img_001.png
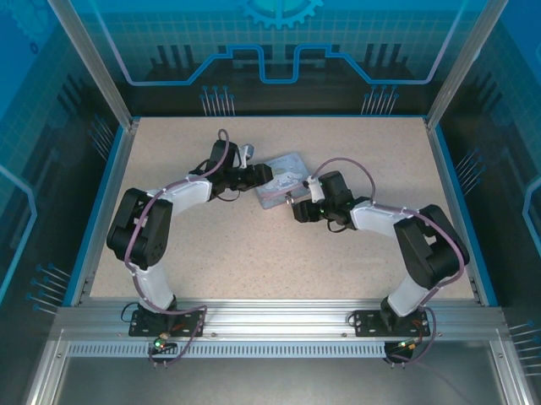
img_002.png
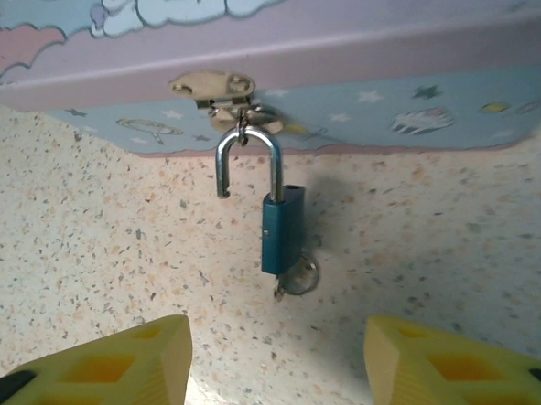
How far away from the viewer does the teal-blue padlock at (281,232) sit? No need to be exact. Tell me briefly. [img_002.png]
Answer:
I'd estimate 11 cm.
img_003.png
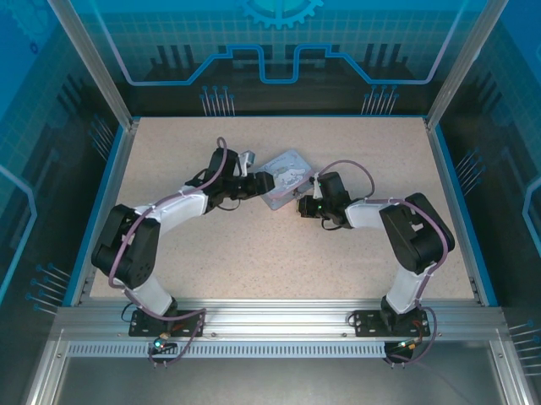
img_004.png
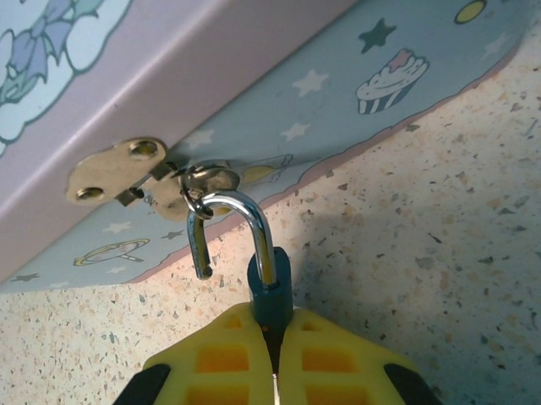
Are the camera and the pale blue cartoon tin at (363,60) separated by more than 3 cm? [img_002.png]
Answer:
Yes.
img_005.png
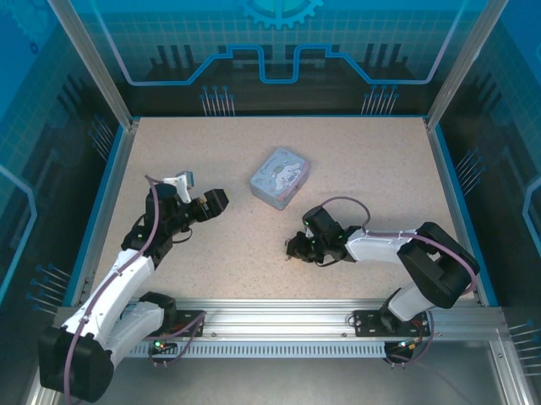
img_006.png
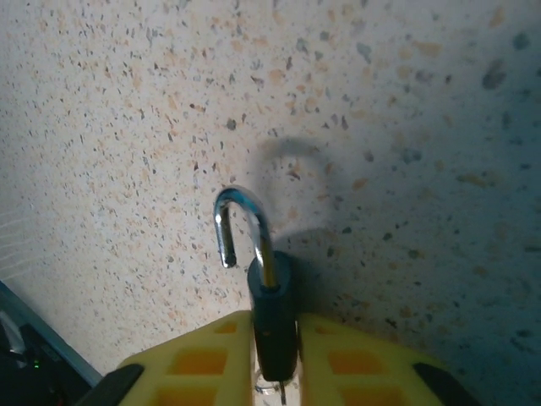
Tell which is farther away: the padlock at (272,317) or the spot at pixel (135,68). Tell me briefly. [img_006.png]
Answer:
That's the spot at pixel (135,68).
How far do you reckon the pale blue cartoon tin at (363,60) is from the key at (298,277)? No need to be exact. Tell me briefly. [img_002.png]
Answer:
Roughly 9 cm.
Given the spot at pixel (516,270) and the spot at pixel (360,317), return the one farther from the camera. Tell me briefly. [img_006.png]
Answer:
The more distant is the spot at pixel (360,317).
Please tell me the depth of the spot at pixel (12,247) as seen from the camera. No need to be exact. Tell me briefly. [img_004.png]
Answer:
About 7 cm from the camera.
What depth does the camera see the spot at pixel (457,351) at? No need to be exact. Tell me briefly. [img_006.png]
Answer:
Depth: 7 cm.
